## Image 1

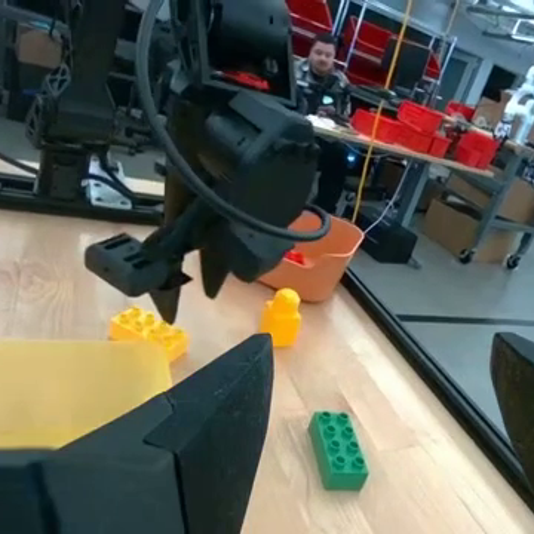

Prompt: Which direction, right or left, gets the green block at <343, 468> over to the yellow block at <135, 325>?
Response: left

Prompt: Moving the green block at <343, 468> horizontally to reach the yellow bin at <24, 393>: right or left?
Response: left

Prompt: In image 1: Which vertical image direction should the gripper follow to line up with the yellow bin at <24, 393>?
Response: down

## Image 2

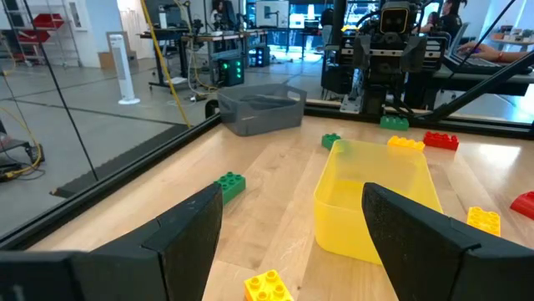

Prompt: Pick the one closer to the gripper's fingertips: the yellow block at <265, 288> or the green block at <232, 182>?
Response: the yellow block

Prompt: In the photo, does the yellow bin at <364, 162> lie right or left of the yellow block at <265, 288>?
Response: right

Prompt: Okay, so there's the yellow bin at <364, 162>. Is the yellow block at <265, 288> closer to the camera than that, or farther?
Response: closer

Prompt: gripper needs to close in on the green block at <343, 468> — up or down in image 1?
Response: down

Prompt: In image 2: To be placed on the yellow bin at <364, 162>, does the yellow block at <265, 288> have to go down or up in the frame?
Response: up

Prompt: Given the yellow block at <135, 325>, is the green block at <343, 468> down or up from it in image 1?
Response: down

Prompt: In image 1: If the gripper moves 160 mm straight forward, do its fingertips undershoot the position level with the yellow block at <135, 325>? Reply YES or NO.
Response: YES

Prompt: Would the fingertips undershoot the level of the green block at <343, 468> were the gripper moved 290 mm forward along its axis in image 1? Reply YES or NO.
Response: NO

